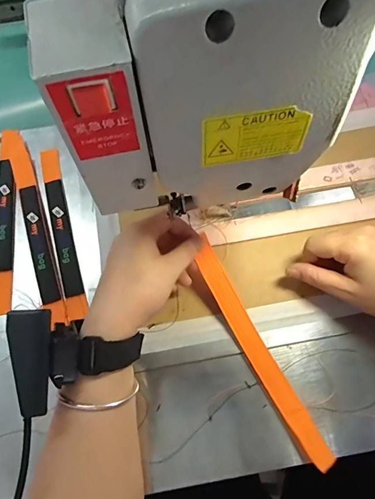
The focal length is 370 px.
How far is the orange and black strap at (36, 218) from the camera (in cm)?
40.1
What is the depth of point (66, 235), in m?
0.392
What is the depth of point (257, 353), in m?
0.323
